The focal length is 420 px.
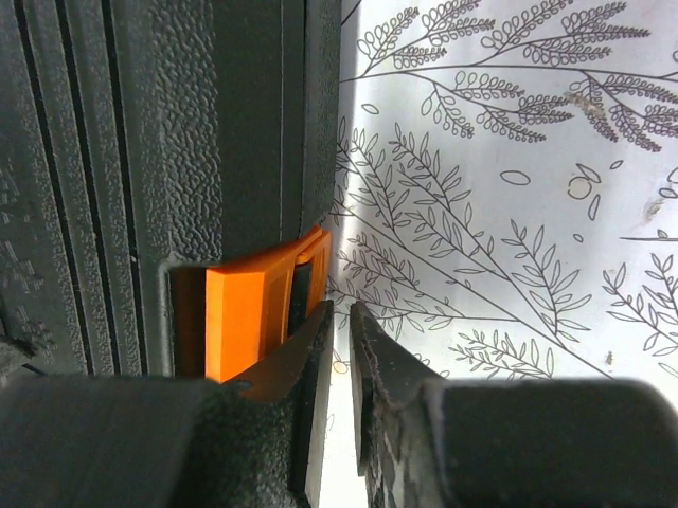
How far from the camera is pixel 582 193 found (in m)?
0.11

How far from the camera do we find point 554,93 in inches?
4.16

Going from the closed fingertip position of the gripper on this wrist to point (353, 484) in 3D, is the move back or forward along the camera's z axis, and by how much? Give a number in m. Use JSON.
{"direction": "forward", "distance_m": 0.033}

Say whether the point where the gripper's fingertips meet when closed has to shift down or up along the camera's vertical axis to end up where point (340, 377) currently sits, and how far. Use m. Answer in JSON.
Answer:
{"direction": "down", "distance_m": 0.029}

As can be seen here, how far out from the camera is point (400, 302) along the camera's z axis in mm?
144

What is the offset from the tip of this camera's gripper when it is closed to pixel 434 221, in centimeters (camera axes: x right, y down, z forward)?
(2.9, -3.0, -2.0)

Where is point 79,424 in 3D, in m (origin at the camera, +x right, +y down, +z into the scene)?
(-0.020, 0.013, 0.032)

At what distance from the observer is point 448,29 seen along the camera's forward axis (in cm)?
11.1

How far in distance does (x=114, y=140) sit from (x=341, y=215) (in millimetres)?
74

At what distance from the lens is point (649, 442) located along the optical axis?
3.1cm

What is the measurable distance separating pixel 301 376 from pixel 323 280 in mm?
65

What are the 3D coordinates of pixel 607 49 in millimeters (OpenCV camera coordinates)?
(64, -50, 98)

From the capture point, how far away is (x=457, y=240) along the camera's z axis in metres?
0.13

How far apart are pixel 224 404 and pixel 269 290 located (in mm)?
71

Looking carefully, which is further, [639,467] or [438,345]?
[438,345]

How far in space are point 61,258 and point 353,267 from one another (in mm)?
87

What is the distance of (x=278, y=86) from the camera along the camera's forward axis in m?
0.09

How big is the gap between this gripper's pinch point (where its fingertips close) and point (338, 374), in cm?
3.2

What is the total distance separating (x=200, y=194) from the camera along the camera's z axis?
0.288 ft

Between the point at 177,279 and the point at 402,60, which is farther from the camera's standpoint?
the point at 402,60

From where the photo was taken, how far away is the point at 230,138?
0.280 ft

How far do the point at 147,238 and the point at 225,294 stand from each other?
0.02 m

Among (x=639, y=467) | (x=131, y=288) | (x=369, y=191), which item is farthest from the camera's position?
(x=369, y=191)

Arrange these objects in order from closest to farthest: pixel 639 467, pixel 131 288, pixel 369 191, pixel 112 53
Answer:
pixel 639 467
pixel 112 53
pixel 131 288
pixel 369 191

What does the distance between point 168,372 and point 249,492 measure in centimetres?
7.2

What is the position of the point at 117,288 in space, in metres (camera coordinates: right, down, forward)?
(-0.056, 0.007, 0.103)

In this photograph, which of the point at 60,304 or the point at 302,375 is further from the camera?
the point at 60,304
